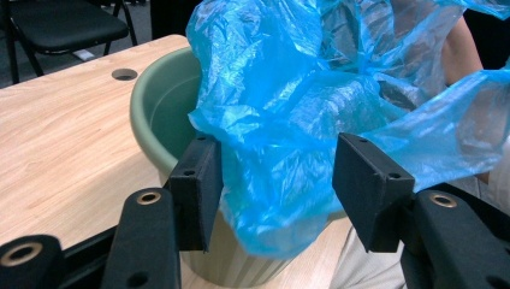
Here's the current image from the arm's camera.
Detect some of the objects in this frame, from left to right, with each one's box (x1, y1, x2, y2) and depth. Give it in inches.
- black chair: [0, 0, 137, 84], 36.6 in
- green trash bin: [130, 48, 290, 288], 9.2 in

